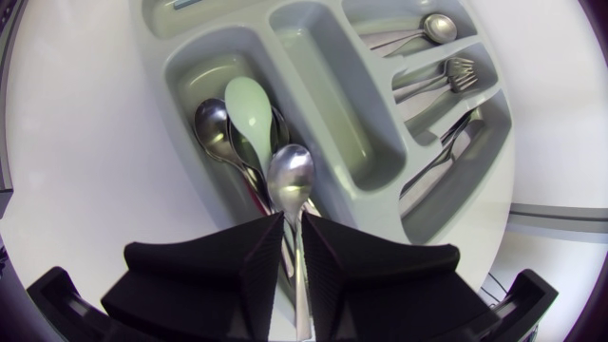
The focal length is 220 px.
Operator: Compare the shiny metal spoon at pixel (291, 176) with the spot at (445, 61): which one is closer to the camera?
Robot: shiny metal spoon at pixel (291, 176)
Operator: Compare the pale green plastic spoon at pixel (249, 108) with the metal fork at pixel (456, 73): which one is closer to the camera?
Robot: pale green plastic spoon
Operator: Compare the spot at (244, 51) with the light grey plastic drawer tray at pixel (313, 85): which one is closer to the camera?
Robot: spot at (244, 51)
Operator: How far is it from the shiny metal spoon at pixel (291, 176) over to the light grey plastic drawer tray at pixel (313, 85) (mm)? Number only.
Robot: 69
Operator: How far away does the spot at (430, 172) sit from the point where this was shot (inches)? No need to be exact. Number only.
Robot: 7
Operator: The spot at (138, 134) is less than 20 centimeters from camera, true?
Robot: Yes
